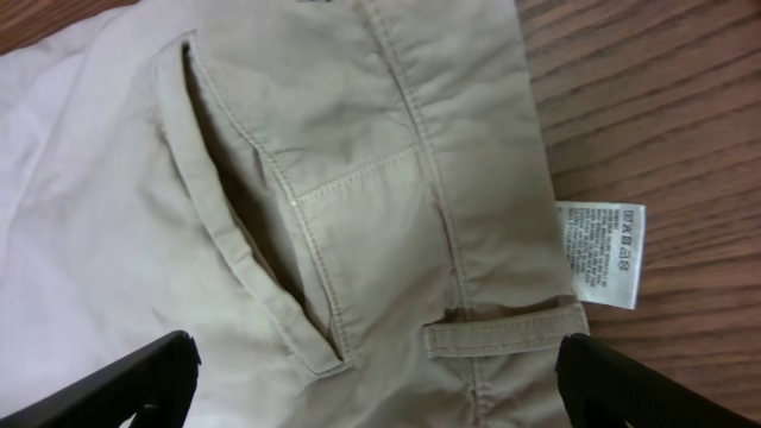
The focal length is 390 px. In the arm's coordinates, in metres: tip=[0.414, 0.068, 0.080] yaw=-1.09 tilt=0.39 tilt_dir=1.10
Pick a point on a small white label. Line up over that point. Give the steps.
Small white label: pixel (603, 226)
Spot straight below the gripper: (418, 272)
Gap right in the image: about 0.075 m
Gap up in the image: about 0.023 m
Image right, in the arm's axes = (cos(yaw), sin(yaw)) = (cos(-1.09), sin(-1.09)) = (0.462, -0.887)
Image up, in the arm's axes = (-sin(yaw), cos(yaw)) = (0.887, 0.462)
Move = gap right * image right + gap up * image up = 0.075 * (0.462, -0.887) + 0.023 * (0.887, 0.462) = (0.055, -0.056) m
Goal = tip + move = (0.414, 0.068) + (0.055, -0.056) = (0.469, 0.012) m
Distance to move = sqrt(0.055^2 + (-0.056)^2) = 0.078 m
Lined up to begin with (within 0.02 m)? 0.078 >= 0.02, so no
